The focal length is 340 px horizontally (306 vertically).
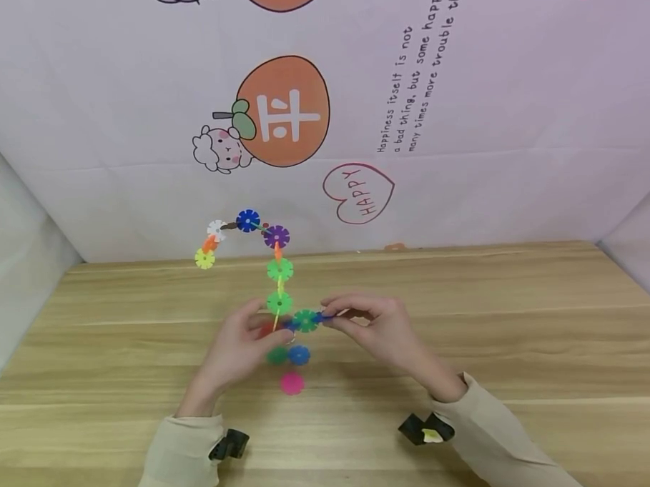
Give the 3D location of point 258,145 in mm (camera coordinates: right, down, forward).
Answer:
(-94, -155, 475)

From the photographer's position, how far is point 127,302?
551mm

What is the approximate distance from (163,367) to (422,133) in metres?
0.52

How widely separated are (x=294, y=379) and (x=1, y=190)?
53.3 centimetres

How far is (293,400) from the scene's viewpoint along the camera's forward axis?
455 mm

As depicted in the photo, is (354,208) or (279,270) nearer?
(279,270)

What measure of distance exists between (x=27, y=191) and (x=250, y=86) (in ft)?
1.36

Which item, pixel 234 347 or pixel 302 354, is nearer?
pixel 234 347

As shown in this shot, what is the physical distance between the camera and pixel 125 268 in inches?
23.72

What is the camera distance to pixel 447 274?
63.1cm

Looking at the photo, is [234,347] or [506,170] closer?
[234,347]

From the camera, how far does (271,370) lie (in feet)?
1.58

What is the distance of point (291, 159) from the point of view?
0.50 m

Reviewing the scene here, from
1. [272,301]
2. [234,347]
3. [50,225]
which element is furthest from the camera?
[50,225]

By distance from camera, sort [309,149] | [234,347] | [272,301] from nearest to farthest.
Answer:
[234,347] → [272,301] → [309,149]

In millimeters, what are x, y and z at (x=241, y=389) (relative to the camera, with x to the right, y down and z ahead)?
(-114, 226, 457)

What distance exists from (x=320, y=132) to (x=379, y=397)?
1.324 ft

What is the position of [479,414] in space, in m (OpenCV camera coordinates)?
(0.136, 0.171, 0.334)

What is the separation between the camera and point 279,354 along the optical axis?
50.0 centimetres

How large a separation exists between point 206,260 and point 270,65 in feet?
0.92

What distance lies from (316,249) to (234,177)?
0.23m

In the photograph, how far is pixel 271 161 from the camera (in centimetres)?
49.8

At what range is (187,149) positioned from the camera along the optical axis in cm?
46.4
